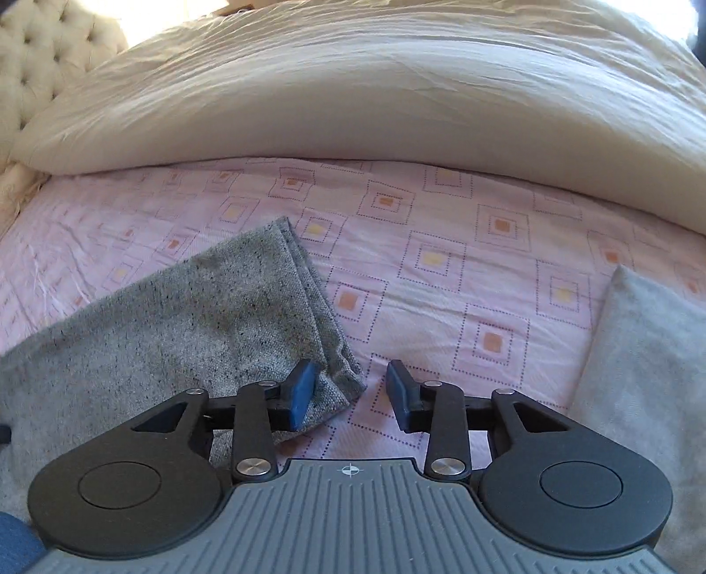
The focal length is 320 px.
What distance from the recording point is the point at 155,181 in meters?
0.313

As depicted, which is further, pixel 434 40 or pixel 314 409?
pixel 434 40

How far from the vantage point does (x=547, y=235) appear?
0.201 metres

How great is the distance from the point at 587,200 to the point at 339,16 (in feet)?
1.875

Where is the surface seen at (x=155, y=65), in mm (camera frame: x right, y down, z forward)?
(-523, -622, 613)

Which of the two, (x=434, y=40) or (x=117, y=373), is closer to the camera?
(x=117, y=373)

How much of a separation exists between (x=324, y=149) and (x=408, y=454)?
24.6cm

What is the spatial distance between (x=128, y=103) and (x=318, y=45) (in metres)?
0.309

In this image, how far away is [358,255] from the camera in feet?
0.700

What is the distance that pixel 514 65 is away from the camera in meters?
0.218

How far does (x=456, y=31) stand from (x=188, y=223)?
1.354 ft

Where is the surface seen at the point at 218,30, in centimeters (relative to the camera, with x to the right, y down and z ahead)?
(-36.8, -74.5, 64.9)

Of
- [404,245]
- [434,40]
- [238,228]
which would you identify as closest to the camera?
[404,245]

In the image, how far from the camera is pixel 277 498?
4.8 centimetres

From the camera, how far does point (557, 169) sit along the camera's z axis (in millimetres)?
209

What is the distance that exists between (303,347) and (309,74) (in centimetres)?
24.3

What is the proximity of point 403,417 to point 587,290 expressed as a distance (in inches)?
6.47

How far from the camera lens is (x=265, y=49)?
36.7 centimetres

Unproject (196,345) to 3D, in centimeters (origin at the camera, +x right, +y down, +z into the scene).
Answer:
(-9.5, 3.1, 18.8)

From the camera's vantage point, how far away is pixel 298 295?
0.625ft

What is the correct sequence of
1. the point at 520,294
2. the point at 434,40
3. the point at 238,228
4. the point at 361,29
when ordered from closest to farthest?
the point at 520,294 < the point at 238,228 < the point at 434,40 < the point at 361,29

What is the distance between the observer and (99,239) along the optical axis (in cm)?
27.0

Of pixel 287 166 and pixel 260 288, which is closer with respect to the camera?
pixel 260 288
